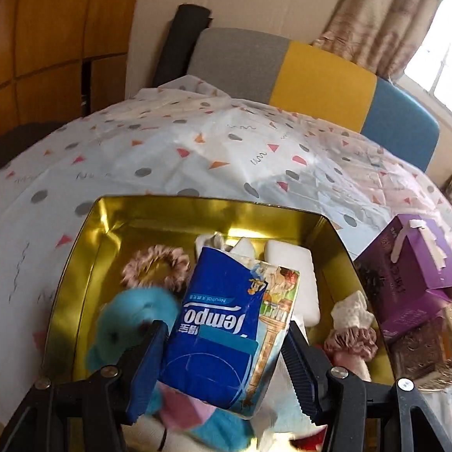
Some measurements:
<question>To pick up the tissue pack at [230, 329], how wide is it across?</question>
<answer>The width across the tissue pack at [230, 329] works out to 4.7 centimeters.</answer>
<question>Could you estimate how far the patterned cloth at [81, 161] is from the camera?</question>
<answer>The depth of the patterned cloth at [81, 161] is 35.3 centimeters.</answer>
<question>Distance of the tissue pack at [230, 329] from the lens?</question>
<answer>The range from the camera to the tissue pack at [230, 329] is 9.9 centimeters.</answer>
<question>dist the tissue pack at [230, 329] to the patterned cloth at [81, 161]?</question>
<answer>The tissue pack at [230, 329] and the patterned cloth at [81, 161] are 42.1 centimeters apart.</answer>
